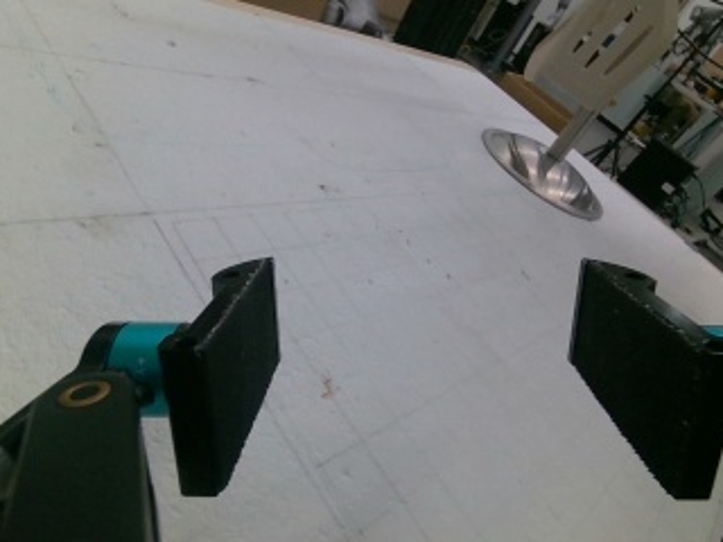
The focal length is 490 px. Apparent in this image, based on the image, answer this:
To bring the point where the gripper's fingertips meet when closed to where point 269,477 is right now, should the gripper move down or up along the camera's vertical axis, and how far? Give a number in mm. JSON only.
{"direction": "down", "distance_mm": 56}

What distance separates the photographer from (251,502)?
0.141 meters

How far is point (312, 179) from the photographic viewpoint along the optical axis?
0.937 ft

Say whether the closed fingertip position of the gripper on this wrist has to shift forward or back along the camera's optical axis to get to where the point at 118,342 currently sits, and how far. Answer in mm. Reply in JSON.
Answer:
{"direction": "back", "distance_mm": 36}

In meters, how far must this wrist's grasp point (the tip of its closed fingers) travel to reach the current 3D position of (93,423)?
0.072

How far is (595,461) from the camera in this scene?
220 millimetres

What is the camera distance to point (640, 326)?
0.264 feet

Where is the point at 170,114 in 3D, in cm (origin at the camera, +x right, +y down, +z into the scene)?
(-10.3, -8.5, 26.7)

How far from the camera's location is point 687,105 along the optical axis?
10.595ft

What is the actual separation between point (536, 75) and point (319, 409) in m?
0.380

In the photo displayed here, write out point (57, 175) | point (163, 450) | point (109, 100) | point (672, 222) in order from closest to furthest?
point (163, 450)
point (57, 175)
point (109, 100)
point (672, 222)

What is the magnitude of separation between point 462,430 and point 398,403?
0.029 m

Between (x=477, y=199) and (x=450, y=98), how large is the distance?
227 mm

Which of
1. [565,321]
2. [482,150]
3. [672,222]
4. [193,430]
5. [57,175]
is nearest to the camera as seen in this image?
[193,430]

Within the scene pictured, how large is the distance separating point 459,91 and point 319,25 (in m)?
0.187

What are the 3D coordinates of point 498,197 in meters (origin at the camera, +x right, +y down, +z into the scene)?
(0.113, -0.061, 0.399)

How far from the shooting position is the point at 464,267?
0.293 metres

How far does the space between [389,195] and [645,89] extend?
3760 mm

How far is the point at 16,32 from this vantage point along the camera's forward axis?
0.840ft

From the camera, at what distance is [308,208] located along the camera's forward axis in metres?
0.262

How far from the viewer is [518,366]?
0.805ft

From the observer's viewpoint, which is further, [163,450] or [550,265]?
[550,265]

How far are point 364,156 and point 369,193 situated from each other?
0.149 feet

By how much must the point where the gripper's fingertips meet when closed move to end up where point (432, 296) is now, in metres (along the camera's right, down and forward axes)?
(0.023, 0.007, 0.143)

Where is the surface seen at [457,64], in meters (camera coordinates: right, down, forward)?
(0.142, -0.305, 0.713)

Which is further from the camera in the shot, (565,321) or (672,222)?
(672,222)

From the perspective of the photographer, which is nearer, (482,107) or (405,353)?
(405,353)
